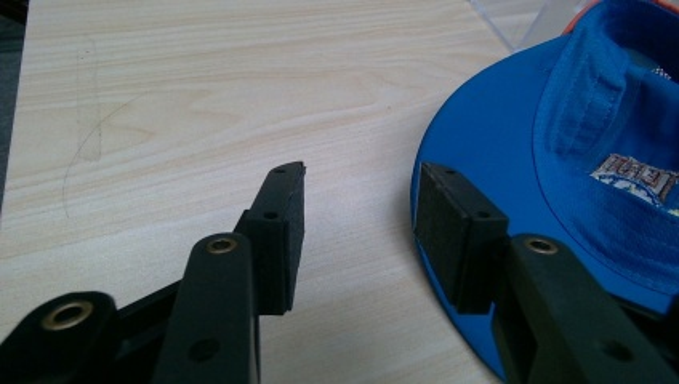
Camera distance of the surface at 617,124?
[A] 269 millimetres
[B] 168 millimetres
B
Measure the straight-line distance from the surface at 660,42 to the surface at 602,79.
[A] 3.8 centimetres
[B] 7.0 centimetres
B
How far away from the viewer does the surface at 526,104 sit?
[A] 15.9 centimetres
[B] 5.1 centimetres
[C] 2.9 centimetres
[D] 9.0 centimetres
A
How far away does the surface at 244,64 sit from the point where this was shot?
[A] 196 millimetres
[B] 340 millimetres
A
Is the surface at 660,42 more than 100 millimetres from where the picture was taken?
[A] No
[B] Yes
B
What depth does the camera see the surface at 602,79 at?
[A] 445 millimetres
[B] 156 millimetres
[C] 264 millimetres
B
